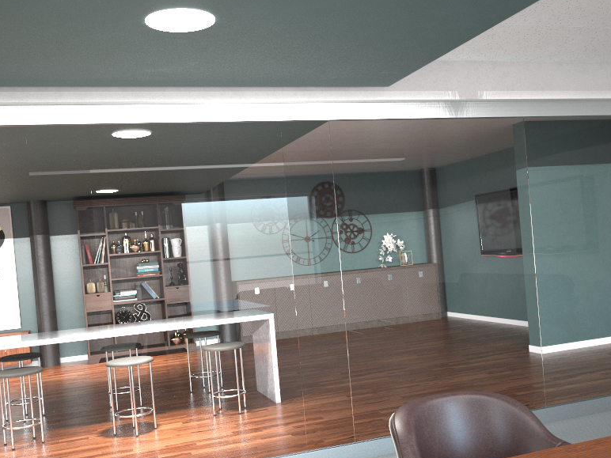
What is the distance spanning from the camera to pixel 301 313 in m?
3.78

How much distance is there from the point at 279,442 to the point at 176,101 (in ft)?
6.06

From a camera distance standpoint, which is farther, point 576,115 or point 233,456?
point 576,115

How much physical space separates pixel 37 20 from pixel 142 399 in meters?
1.89

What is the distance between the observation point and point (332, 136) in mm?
3884

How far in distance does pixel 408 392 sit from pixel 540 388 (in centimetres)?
89

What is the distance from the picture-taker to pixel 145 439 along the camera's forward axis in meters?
3.49

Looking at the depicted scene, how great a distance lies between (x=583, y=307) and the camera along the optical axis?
435 cm

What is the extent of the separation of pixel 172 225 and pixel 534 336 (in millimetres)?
2277

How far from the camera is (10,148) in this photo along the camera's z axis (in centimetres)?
489

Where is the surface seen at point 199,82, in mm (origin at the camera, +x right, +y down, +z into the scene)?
(-513, -711, 3463)

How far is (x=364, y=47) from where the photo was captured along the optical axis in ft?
10.1

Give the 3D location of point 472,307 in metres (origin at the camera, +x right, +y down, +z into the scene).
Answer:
(0.99, 0.46, 4.10)

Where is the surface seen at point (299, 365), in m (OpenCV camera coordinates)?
(-0.03, 0.74, 3.76)

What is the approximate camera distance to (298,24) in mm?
2692

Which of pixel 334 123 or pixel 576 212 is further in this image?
pixel 576 212

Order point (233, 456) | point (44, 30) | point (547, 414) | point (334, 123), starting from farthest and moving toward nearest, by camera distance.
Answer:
1. point (547, 414)
2. point (334, 123)
3. point (233, 456)
4. point (44, 30)

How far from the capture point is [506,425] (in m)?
1.81

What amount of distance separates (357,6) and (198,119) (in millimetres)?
1345

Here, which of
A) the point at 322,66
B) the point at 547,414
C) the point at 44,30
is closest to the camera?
the point at 44,30

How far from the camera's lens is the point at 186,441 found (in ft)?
11.7

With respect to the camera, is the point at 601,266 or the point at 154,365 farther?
the point at 601,266

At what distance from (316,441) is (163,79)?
80.2 inches
